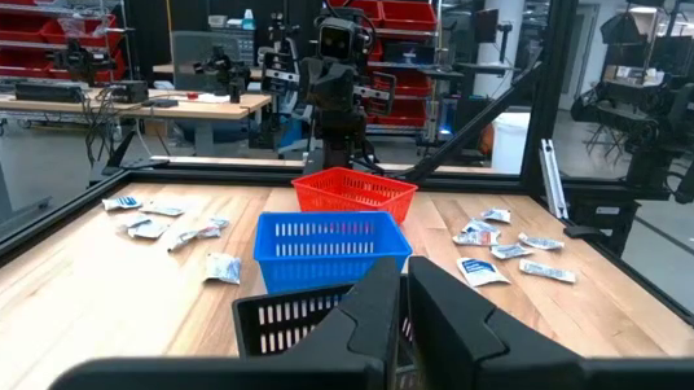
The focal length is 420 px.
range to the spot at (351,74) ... 541 mm
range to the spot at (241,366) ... 36 mm
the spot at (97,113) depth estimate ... 1684 mm
